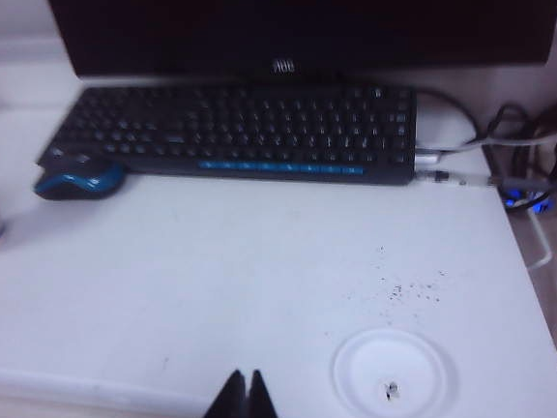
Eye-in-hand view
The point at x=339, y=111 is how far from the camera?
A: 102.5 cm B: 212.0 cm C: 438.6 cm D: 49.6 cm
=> D
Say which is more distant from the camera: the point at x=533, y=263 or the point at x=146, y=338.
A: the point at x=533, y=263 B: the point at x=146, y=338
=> A
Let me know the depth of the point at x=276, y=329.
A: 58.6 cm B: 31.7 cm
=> B
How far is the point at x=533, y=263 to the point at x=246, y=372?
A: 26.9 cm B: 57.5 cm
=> A
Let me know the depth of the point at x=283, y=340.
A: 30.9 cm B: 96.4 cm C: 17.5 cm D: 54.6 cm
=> A
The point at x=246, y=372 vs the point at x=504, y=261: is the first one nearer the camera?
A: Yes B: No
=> A
